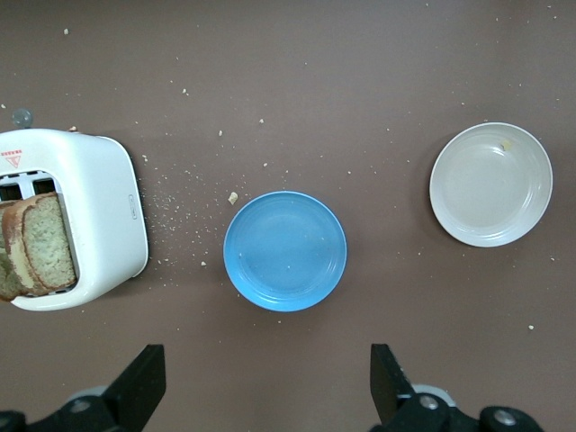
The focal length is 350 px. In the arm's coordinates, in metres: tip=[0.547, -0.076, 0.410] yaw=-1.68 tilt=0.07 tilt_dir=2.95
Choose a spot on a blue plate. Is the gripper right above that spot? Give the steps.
Blue plate: at (284, 242)
Where the gripper would land: (286, 219)
Gap right in the image ≈ -0.003 m
Gap up in the image ≈ -0.039 m
Image right, in the arm's axes = (cos(yaw), sin(yaw)) = (cos(-1.68), sin(-1.68)) = (-0.109, -0.994)
Image up, in the arm's axes = (-sin(yaw), cos(yaw)) = (0.994, -0.109)
Move = gap right × image right + gap up × image up = -0.003 × (-0.109, -0.994) + (-0.039) × (0.994, -0.109) = (-0.038, 0.007) m
New position = tip + move = (0.547, -0.076) + (-0.038, 0.007) = (0.509, -0.069) m
Distance to move = √((-0.038)² + 0.007²) = 0.039 m
Lined up (within 0.02 m)? 0.039 ≥ 0.02, so no
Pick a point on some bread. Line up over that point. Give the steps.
Bread: at (32, 224)
Where the gripper would land: (286, 219)
Gap right in the image ≈ -0.267 m
Gap up in the image ≈ 0.031 m
Image right, in the arm's axes = (cos(yaw), sin(yaw)) = (cos(-1.68), sin(-1.68)) = (-0.109, -0.994)
Image up, in the arm's axes = (-sin(yaw), cos(yaw)) = (0.994, -0.109)
Move = gap right × image right + gap up × image up = -0.267 × (-0.109, -0.994) + 0.031 × (0.994, -0.109) = (0.060, 0.262) m
New position = tip + move = (0.547, -0.076) + (0.060, 0.262) = (0.607, 0.186) m
Distance to move = √(0.060² + 0.262²) = 0.269 m
Lined up before moving (within 0.02 m)? 0.269 ≥ 0.02, so no
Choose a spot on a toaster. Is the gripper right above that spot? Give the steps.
Toaster: at (88, 170)
Where the gripper would land: (286, 219)
Gap right in the image ≈ -0.240 m
Gap up in the image ≈ 0.087 m
Image right, in the arm's axes = (cos(yaw), sin(yaw)) = (cos(-1.68), sin(-1.68)) = (-0.109, -0.994)
Image up, in the arm's axes = (-sin(yaw), cos(yaw)) = (0.994, -0.109)
Move = gap right × image right + gap up × image up = -0.240 × (-0.109, -0.994) + 0.087 × (0.994, -0.109) = (0.113, 0.229) m
New position = tip + move = (0.547, -0.076) + (0.113, 0.229) = (0.660, 0.153) m
Distance to move = √(0.113² + 0.229²) = 0.255 m
Lined up (within 0.02 m)? 0.255 ≥ 0.02, so no
